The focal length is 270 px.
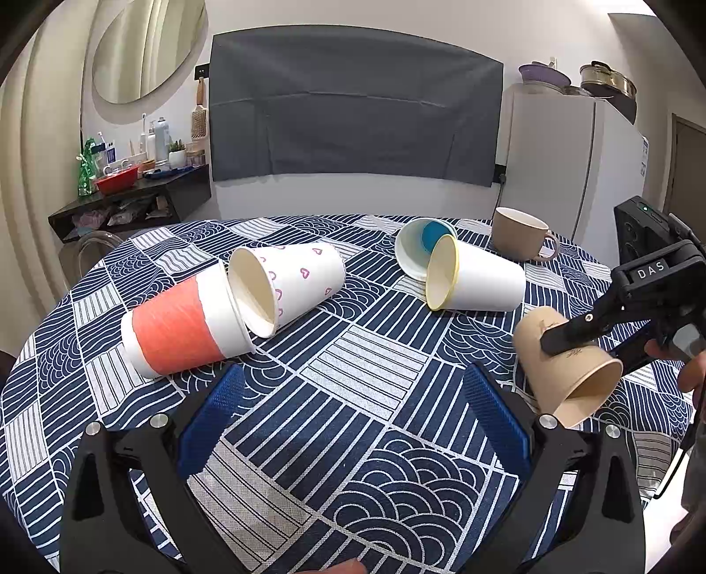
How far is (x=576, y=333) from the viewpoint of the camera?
0.426 feet

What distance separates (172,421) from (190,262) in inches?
12.62

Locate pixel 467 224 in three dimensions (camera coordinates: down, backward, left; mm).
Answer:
(-135, -533, -244)

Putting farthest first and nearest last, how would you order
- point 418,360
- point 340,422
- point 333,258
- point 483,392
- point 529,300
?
1. point 529,300
2. point 333,258
3. point 418,360
4. point 340,422
5. point 483,392

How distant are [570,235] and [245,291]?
1.01m

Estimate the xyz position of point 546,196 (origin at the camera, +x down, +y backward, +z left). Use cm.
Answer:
(-35.2, -81.1, -74.9)

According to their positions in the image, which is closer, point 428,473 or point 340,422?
point 428,473

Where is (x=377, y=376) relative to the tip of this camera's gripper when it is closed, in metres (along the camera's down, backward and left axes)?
(0.031, -0.064, -0.019)

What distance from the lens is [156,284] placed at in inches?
10.63

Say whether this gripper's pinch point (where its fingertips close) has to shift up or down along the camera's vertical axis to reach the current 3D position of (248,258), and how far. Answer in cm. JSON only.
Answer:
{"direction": "up", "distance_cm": 5.7}

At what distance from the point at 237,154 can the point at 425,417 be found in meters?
1.03

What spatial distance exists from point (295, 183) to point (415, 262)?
2.550 feet

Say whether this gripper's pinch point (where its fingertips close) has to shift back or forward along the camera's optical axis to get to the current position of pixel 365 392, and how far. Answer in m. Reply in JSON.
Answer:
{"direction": "forward", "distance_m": 0.051}

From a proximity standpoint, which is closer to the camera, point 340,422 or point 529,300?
point 340,422

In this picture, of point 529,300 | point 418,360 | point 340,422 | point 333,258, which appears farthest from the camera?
point 529,300

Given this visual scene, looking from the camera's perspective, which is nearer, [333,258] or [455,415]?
[455,415]

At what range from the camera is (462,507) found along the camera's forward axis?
0.11 metres

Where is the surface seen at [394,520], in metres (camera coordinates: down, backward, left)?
(0.123, -0.104, -0.022)

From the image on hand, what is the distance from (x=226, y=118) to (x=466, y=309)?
1014 mm

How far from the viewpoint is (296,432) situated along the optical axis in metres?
0.15

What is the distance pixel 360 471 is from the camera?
5.14 inches

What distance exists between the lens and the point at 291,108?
0.80 m

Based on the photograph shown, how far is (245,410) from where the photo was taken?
0.16 meters

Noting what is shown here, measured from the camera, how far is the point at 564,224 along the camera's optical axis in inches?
29.28

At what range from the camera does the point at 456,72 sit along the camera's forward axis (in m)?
0.78

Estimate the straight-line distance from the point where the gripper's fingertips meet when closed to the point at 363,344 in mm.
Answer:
94

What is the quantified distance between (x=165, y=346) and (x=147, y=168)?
1.00 metres
